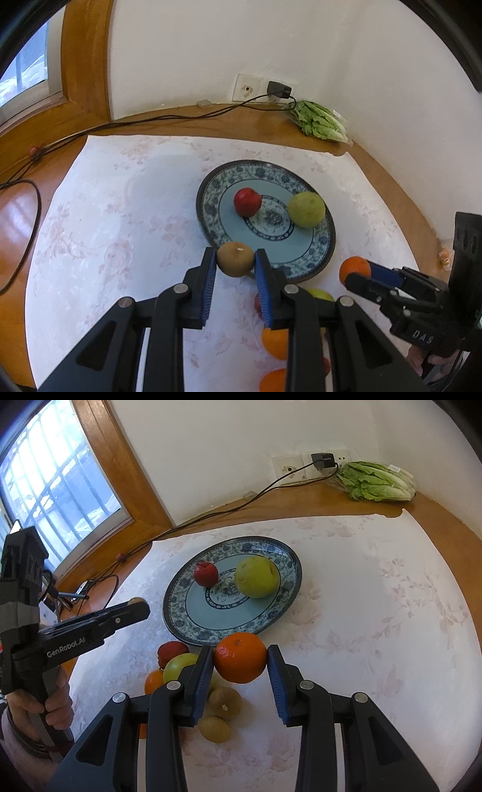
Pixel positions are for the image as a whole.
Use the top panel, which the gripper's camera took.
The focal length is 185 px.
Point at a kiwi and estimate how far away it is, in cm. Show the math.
Location: (235, 258)
Endpoints: (235, 241), (235, 277)
Apparent size = 277 - 241 = 36 px
Physical size ≈ 2.4 cm
Depth = focal length × physical size / apparent size = 185 × 2.4 / 36 = 12.3 cm
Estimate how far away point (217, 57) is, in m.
0.347
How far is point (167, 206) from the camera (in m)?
0.203
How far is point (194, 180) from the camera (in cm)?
23.9
